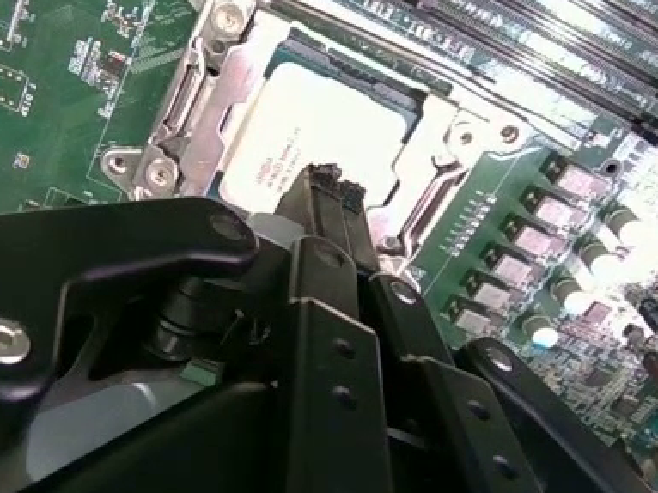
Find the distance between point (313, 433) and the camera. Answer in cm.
7.8 cm
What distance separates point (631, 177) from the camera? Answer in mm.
200 mm
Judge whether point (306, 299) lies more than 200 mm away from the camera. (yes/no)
no
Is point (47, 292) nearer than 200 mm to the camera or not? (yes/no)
yes
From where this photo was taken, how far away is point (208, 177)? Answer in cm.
18.6 cm
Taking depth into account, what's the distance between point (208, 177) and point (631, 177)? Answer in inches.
4.7 in
